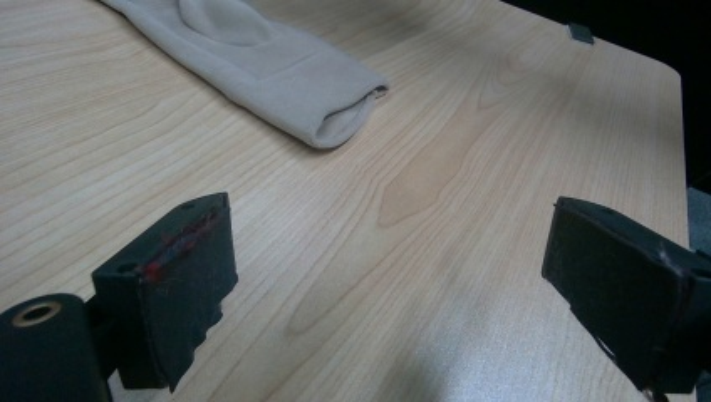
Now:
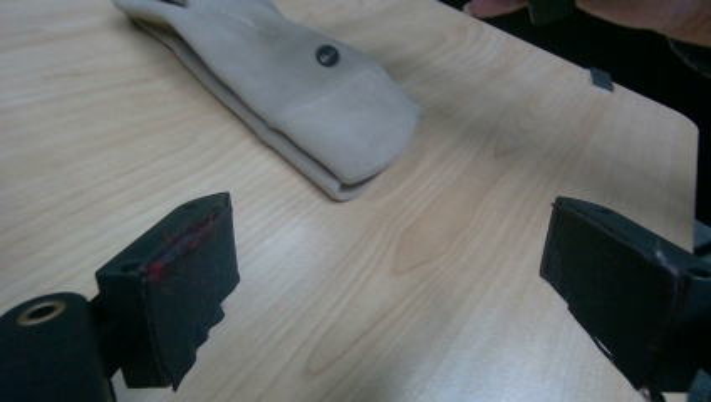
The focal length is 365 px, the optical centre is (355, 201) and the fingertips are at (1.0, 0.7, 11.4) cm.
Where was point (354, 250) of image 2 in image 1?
[335, 206]
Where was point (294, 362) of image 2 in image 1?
[275, 322]
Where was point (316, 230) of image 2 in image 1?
[292, 188]
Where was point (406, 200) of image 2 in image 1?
[389, 153]
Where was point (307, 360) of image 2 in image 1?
[289, 320]
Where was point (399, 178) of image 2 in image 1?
[380, 132]
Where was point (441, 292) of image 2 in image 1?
[431, 242]
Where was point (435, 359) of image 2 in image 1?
[429, 310]
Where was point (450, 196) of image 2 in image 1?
[434, 149]
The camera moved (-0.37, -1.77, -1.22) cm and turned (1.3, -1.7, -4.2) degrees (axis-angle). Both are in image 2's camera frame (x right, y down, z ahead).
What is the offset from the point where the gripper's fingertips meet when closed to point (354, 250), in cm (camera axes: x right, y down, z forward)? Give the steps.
Same point in image 1: (335, 206)
Lens distortion: small
Corrected for the turn = (335, 206) rotated by (-1.3, 1.7, 4.2) degrees = (345, 213)
Parallax in y = 213 - 250 = -37 px
Pixels from centre = 213 - 201 = 12 px
Depth = (focal length · move down - pixels from centre · move ahead) / parallax = (365 · (-1.77) - 12 · (-1.22)) / (-37) = (-646.05 - (-14.64)) / (-37) = -631.41 / (-37) = 17.1 cm
Right of the camera = (x - centre x) · depth / focal length = (354 - 355) · 17.1 / 365 = 0.0 cm
Down from the camera = (y - centre y) · depth / focal length = (250 - 201) · 17.1 / 365 = 2.3 cm
From the fingertips = (right, down, depth) - fingertips = (0.0, 2.3, 17.1) - (1.0, 0.7, 11.4) = (-1.0, 1.6, 5.7) cm
Is that point where the fingertips would close? no
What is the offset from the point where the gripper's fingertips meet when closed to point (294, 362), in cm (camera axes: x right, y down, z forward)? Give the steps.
Same point in image 1: (275, 322)
Lens distortion: small
Corrected for the turn = (275, 322) rotated by (-1.3, 1.7, 4.2) degrees = (277, 325)
Parallax in y = 325 - 362 = -37 px
Pixels from centre = 325 - 201 = 124 px
Depth = (focal length · move down - pixels from centre · move ahead) / parallax = (365 · (-1.77) - 124 · (-1.22)) / (-37) = (-646.05 - (-151.28)) / (-37) = -494.77 / (-37) = 13.4 cm
Right of the camera = (x - centre x) · depth / focal length = (294 - 355) · 13.4 / 365 = -2.2 cm
Down from the camera = (y - centre y) · depth / focal length = (362 - 201) · 13.4 / 365 = 5.9 cm
From the fingertips = (right, down, depth) - fingertips = (-2.2, 5.9, 13.4) - (1.0, 0.7, 11.4) = (-3.2, 5.2, 2.0) cm
Is that point where the fingertips would close? no
